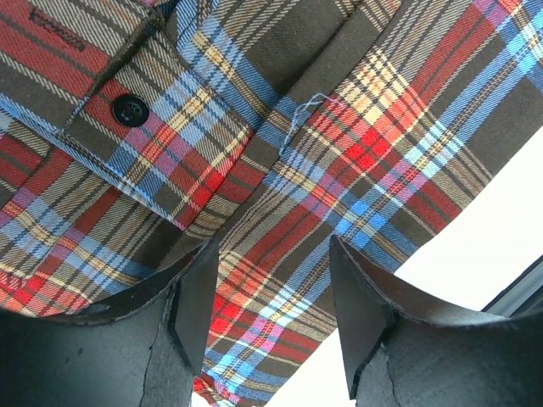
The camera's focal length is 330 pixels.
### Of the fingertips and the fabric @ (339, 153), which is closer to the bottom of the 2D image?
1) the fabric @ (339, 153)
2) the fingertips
2

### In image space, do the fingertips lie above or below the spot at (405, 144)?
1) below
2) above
1

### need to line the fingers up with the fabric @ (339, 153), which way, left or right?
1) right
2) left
1

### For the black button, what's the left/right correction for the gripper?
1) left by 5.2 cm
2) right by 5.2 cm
1

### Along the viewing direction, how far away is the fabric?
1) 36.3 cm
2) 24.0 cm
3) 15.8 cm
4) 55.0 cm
3

